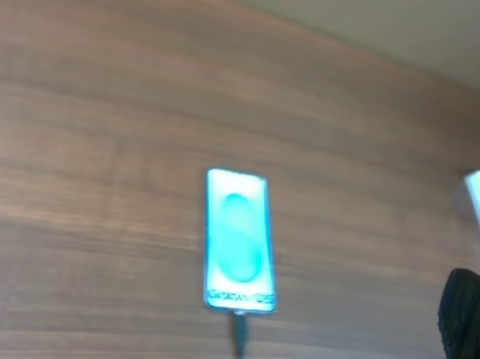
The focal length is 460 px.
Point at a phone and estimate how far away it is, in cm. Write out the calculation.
Location: (239, 233)
Edge pixels: (240, 173), (240, 310)
Apparent size = 310 - 173 = 137 px
Actual size ~ 14.1 cm
Distance from the camera = focal length * actual size / apparent size = 460 * 14.1 / 137 = 47.3 cm
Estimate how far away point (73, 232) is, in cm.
40.4
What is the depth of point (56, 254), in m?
0.387
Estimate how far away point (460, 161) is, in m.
0.712
